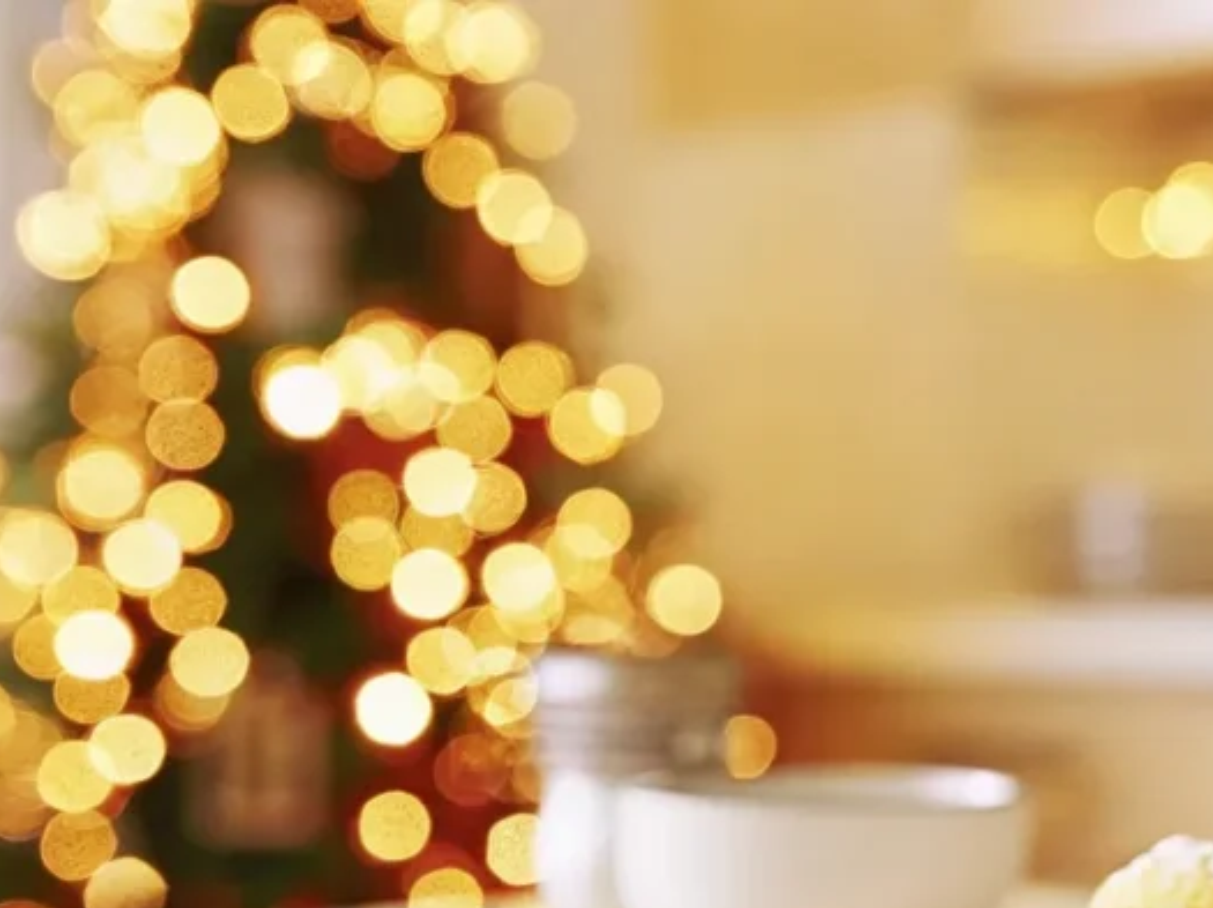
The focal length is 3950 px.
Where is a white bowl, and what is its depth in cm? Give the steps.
Pixel: (814, 869)
Endpoints: (620, 888), (1022, 846)
Apparent size = sqrt((1022 - 620)^2 + (888 - 846)^2) = 404 px
Physical size ≈ 9.6 cm
Distance from the camera = focal length * physical size / apparent size = 3950 * 9.6 / 404 = 93.9 cm
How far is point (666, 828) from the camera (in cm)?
93.0
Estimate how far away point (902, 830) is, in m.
0.940
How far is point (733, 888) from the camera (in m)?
0.927
